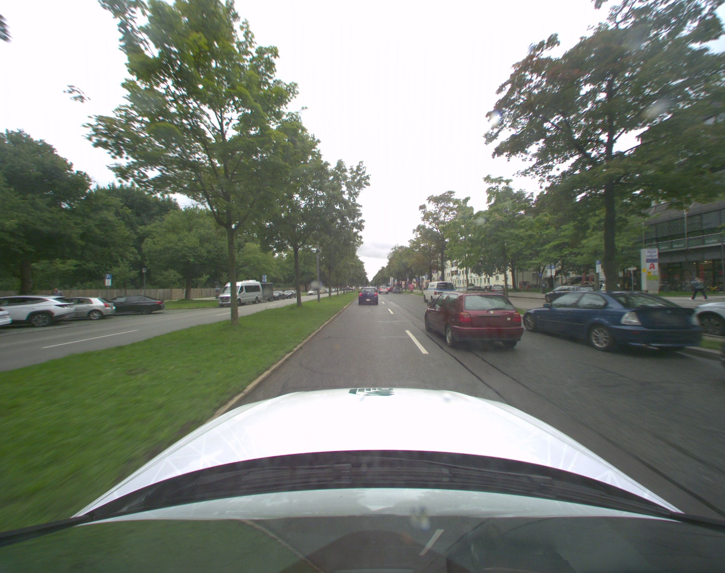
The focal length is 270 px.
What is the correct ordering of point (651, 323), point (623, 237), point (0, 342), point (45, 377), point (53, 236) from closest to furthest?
point (45, 377)
point (651, 323)
point (0, 342)
point (53, 236)
point (623, 237)

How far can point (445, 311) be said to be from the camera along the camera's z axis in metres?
7.12

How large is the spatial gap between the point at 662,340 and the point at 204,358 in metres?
9.32

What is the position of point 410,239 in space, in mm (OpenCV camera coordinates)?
(6079, -6277, 38093)

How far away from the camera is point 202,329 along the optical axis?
886 centimetres

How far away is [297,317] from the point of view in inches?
475

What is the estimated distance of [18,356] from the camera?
707 cm

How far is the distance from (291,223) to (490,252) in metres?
12.1

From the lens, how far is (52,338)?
1037 centimetres

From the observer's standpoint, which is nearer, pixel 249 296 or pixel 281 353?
pixel 281 353

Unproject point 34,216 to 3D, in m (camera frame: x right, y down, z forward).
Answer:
(-17.97, -3.61, 14.62)

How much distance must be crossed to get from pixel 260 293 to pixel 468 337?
3186 centimetres

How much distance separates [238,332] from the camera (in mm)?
7782

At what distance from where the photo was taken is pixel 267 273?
72.5 meters

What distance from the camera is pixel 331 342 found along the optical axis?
7484 mm

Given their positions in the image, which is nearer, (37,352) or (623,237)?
(37,352)

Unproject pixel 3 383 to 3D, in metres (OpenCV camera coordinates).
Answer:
(-5.41, 1.44, 4.04)

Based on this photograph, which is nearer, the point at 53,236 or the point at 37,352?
the point at 37,352

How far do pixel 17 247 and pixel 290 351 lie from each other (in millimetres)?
18856

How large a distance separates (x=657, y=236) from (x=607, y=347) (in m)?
36.1

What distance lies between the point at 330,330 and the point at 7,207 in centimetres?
1684

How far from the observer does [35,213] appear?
14913mm

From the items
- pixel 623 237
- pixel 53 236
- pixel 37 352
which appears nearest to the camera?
pixel 37 352
